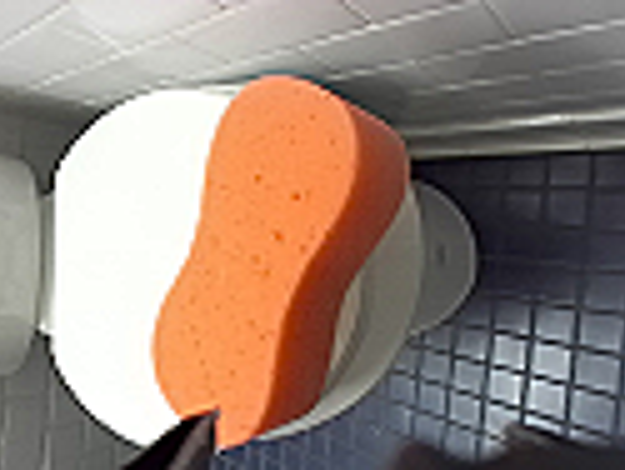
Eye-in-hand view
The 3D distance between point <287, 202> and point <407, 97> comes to 0.318 m.
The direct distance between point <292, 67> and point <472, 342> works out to 0.493 m.
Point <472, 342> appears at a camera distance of 0.686 m.
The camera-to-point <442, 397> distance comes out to 0.710 m.
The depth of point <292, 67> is 0.434 m.
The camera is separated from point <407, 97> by 0.498 m.
